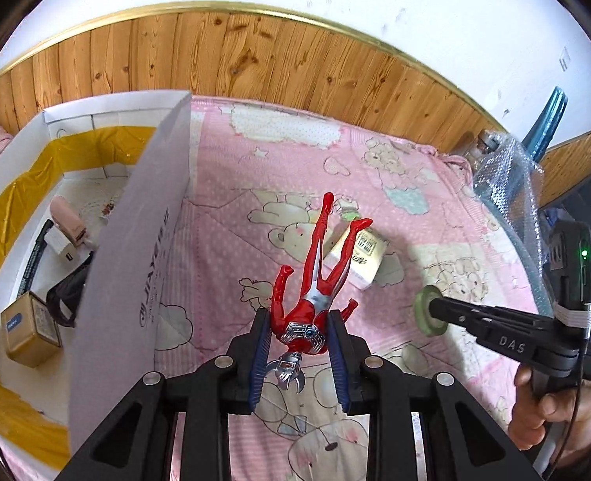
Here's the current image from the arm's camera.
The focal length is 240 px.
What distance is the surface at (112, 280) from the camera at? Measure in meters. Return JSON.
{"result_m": 0.090}

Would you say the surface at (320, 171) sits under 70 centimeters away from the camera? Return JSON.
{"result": true}

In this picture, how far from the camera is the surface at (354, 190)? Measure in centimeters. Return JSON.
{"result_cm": 36.6}

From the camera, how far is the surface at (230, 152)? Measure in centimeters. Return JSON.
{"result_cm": 33.9}

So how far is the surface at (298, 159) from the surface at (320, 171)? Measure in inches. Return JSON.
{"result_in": 1.6}

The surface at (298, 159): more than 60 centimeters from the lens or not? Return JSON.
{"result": false}

